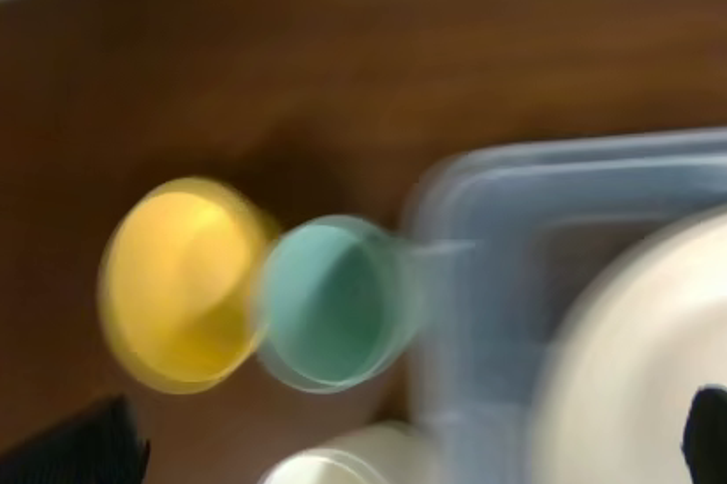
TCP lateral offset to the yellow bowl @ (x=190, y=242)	left by 159 millimetres
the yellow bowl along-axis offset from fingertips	275 millimetres
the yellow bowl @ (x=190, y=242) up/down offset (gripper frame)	down by 115 millimetres
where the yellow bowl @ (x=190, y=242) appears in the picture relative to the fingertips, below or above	above
